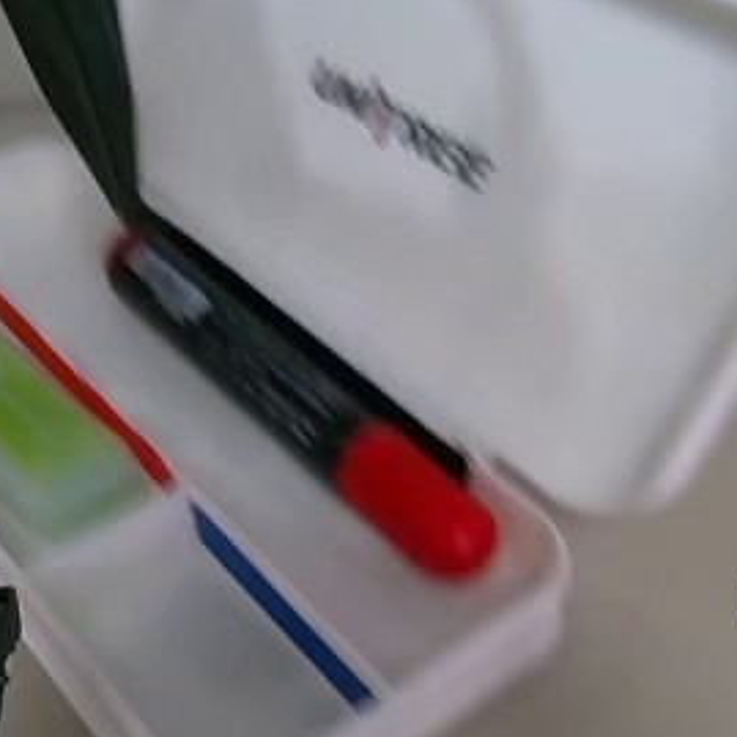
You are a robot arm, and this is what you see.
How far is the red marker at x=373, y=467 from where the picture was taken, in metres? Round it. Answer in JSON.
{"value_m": 0.22}
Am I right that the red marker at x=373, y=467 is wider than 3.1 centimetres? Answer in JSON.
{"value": false}
